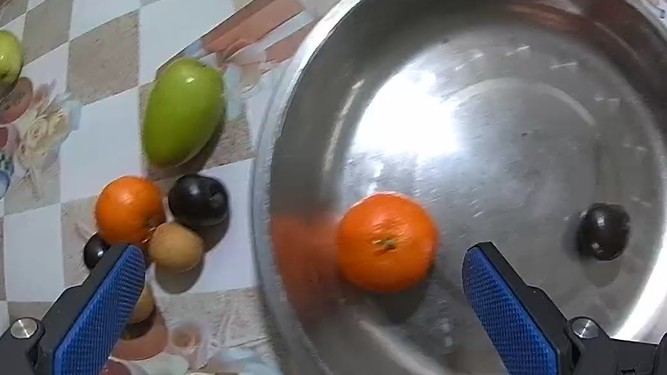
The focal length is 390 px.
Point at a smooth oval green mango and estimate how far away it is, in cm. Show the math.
Pixel: (187, 97)
Endpoints: (161, 166), (203, 64)
Apparent span = sqrt((203 - 161)^2 + (166 - 64)^2) = 110 px
True span: about 5.3 cm
Distance = focal length * true span / apparent span = 390 * 5.3 / 110 = 18.8 cm
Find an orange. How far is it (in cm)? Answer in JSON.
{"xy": [385, 242], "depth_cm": 13.6}
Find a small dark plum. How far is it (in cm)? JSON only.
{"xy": [602, 233], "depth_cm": 12.7}
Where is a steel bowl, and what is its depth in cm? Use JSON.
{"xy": [499, 89], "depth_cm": 17.7}
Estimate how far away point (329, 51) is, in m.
0.172
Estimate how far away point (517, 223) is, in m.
0.157
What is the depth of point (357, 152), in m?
0.181
